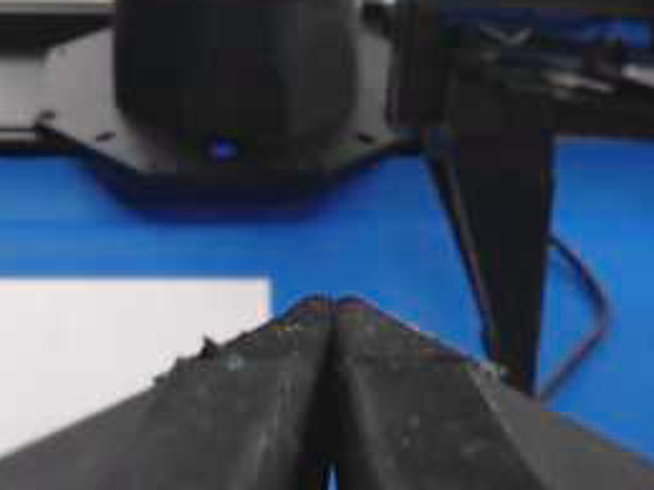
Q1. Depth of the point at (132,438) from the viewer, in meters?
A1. I'd say 0.082 meters.

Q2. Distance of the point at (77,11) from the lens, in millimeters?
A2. About 893 millimeters from the camera.

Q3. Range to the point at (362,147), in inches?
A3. The camera is 30.0 inches from the point at (362,147).

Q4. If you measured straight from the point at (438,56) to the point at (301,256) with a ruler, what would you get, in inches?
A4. roughly 12.1 inches

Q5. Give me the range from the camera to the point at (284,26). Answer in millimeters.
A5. 738 millimeters or so.

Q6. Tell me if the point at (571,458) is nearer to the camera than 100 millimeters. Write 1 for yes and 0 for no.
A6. 1

